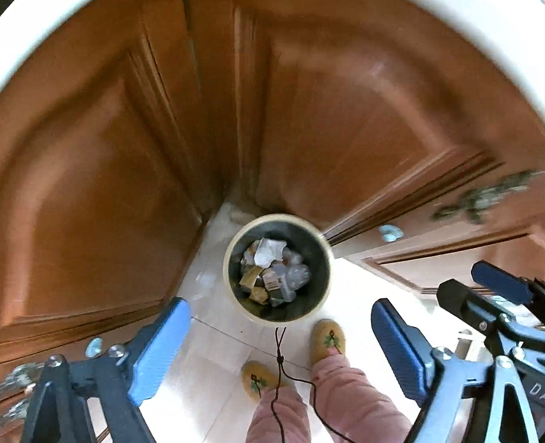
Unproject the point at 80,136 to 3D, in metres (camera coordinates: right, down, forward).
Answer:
(-0.134, -0.061, 0.126)

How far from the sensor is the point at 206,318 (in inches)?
25.28

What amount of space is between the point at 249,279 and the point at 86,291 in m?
0.425

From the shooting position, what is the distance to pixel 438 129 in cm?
15.7

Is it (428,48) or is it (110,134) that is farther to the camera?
(110,134)

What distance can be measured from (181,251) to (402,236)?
45.9 centimetres

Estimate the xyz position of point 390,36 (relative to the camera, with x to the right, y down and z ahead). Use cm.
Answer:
(7.5, -12.3, 11.3)

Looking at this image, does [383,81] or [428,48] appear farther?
[383,81]

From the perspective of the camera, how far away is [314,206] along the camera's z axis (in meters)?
0.441

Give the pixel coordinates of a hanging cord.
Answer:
(280, 363)

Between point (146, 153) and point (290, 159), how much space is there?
0.628 ft

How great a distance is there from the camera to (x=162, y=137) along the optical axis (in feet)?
0.800

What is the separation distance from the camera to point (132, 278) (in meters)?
0.326

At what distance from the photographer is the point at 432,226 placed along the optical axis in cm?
27.9

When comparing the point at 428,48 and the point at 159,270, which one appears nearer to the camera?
the point at 428,48

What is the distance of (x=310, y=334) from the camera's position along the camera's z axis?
66.6 cm

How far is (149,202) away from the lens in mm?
289

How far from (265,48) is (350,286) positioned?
0.682m
